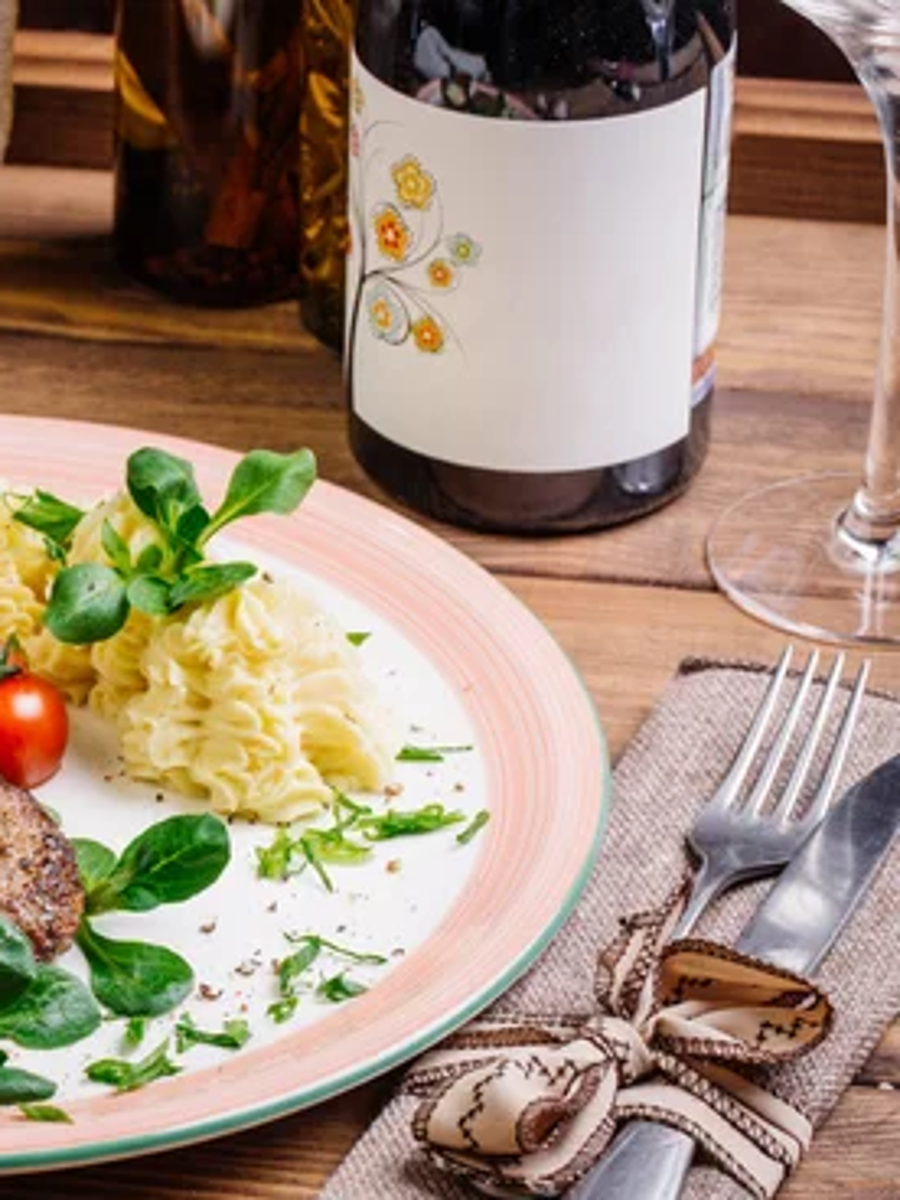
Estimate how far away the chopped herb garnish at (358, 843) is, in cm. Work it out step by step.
Edge pixels: (259, 877), (440, 803)
True span: about 3.9 cm
Span in pixels = sqrt((440 - 259)^2 + (877 - 803)^2) = 196 px
Focal length: about 4270 px
Depth = focal length * true span / span in pixels = 4270 * 3.9 / 196 = 85.0 cm
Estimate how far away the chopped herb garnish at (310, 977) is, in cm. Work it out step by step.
Edge pixels: (273, 998), (386, 961)
True span: about 2.2 cm
Span in pixels = sqrt((386 - 273)^2 + (998 - 961)^2) = 119 px
Depth = focal length * true span / span in pixels = 4270 * 2.2 / 119 = 78.9 cm
